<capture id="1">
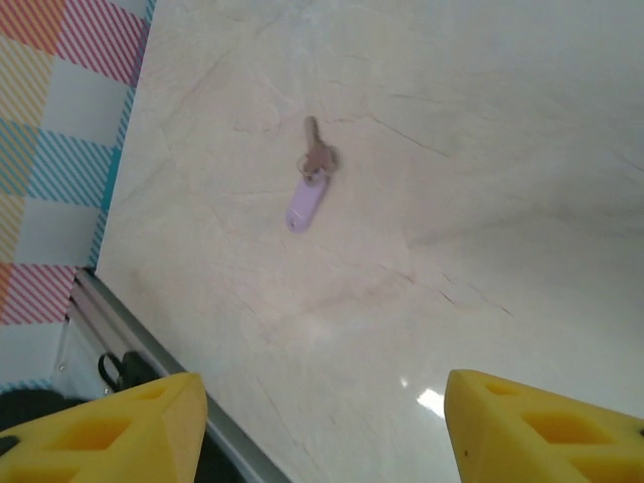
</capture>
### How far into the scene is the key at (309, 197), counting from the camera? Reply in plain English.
The key at (309, 197) lies at roughly 26.3cm from the camera.

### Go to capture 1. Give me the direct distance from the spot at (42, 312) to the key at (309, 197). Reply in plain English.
The actual distance between the spot at (42, 312) and the key at (309, 197) is close to 48.0cm.

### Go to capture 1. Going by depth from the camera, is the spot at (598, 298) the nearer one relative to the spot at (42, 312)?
yep

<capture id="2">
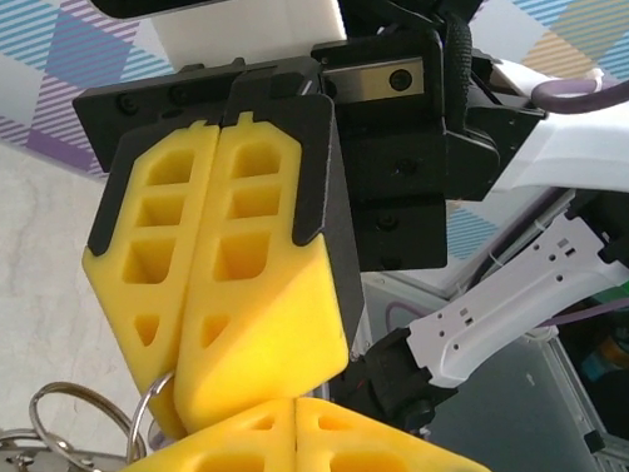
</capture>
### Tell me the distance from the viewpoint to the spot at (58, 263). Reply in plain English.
The spot at (58, 263) appears at a camera distance of 51.8cm.

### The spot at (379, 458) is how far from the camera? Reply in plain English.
The distance between the lens and the spot at (379, 458) is 7.2cm.

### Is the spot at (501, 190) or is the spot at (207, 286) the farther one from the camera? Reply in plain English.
As for the spot at (501, 190) and the spot at (207, 286), the farther away is the spot at (501, 190).

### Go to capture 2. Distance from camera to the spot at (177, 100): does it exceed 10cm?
yep

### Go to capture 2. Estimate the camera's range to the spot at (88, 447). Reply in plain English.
The depth at the spot at (88, 447) is 40.7cm.

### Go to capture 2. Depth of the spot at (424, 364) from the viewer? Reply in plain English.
Along the camera's viewing axis, the spot at (424, 364) is 48.5cm out.

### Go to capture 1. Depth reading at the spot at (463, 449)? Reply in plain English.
The depth at the spot at (463, 449) is 8.2cm.

